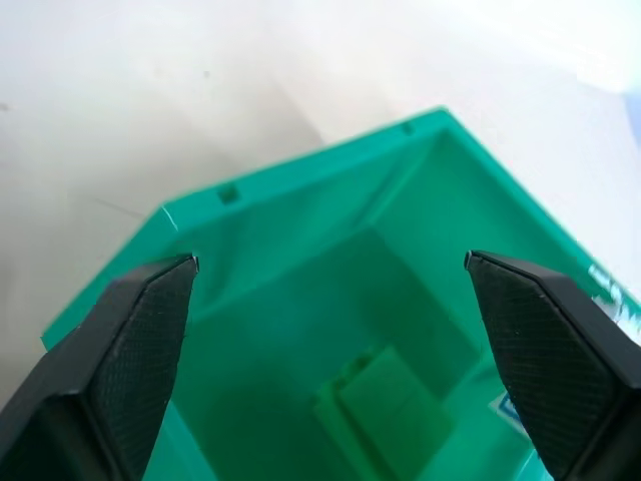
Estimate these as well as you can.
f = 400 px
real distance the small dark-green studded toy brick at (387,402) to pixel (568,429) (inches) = 4.2
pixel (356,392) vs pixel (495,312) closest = pixel (495,312)
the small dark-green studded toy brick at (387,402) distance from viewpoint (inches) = 6.5
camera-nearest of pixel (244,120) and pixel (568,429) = pixel (568,429)
